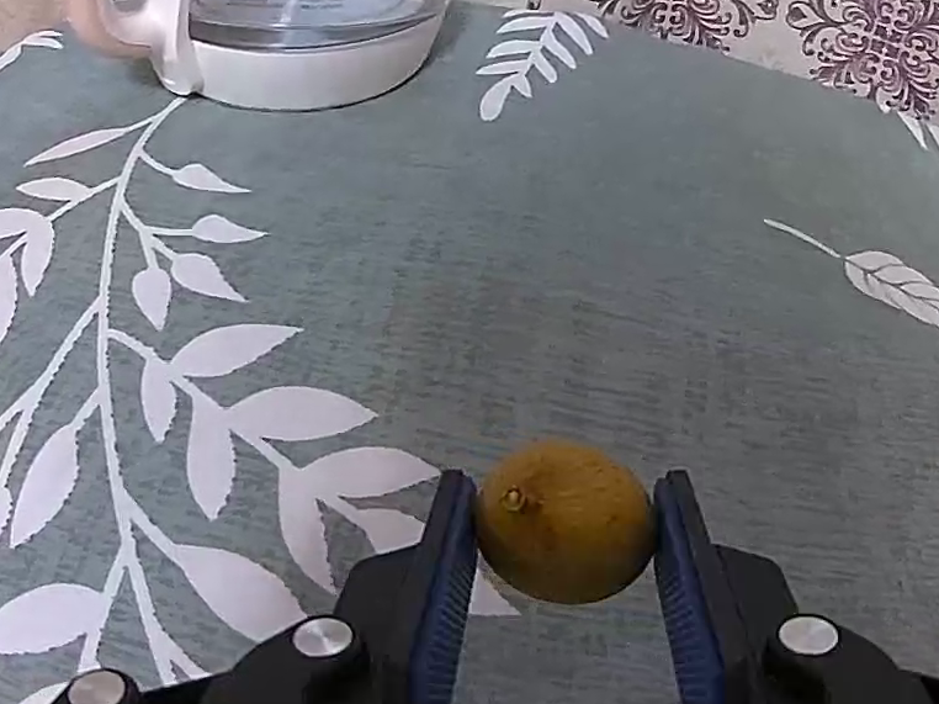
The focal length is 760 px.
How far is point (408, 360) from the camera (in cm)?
21.3
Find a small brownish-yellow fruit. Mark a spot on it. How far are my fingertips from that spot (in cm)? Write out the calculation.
Where the fingertips would meet: at (558, 503), depth ≈ 13.1 cm
Small brownish-yellow fruit: at (563, 519), depth ≈ 11.0 cm
Ahead = object depth - fingertip depth = 11.0 - 13.1 = -2.1 cm
Right of the fingertips ≈ 0.1 cm
Down from the fingertips ≈ -0.3 cm
Straight-line distance = √(ahead² + right² + down²) = √((-2.1)² + 0.1² + (-0.3)²) = 2.1 cm
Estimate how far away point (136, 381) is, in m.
0.184
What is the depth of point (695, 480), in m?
0.202
